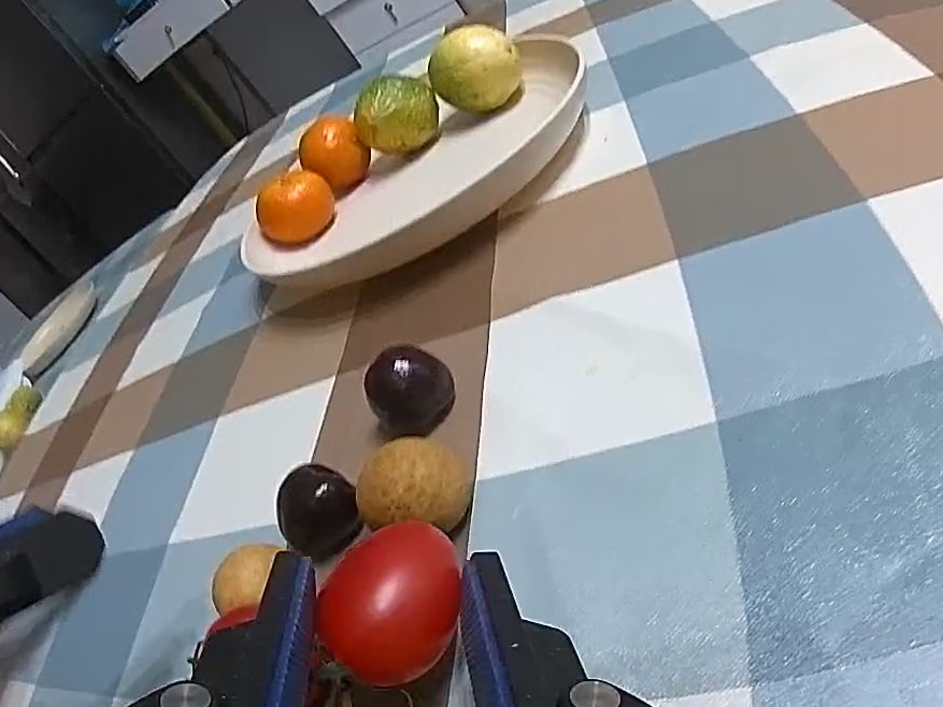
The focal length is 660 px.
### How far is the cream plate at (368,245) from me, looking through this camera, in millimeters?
Around 242 millimeters.

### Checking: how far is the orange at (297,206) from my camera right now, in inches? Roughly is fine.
It's about 13 inches away.

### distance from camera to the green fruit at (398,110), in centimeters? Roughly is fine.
It's 32 centimeters away.

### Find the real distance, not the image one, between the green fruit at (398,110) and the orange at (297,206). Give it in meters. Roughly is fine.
The distance is about 0.07 meters.

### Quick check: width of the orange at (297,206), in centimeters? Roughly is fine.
4 centimeters wide.

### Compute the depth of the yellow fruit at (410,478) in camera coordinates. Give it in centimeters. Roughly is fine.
Around 16 centimeters.

